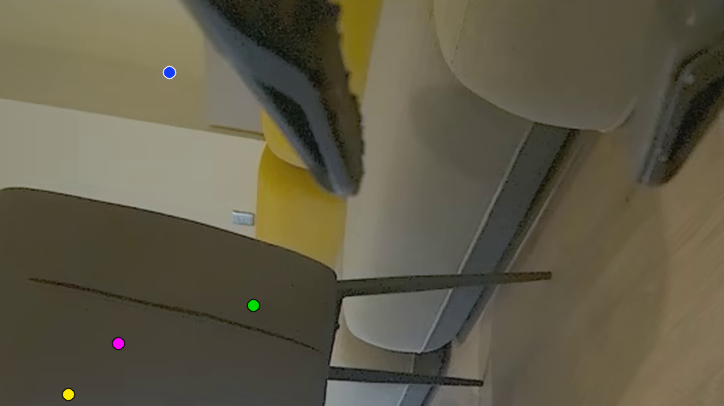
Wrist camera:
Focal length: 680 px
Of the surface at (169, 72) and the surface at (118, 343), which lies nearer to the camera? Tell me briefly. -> The surface at (118, 343), I think.
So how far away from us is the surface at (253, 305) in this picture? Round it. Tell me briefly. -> 1.10 m or so.
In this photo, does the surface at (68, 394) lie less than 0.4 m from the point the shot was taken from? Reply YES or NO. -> NO.
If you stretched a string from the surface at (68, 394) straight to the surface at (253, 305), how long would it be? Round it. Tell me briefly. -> About 0.28 m.
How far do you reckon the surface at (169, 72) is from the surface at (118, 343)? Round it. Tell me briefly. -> Around 2.23 m, point to point.
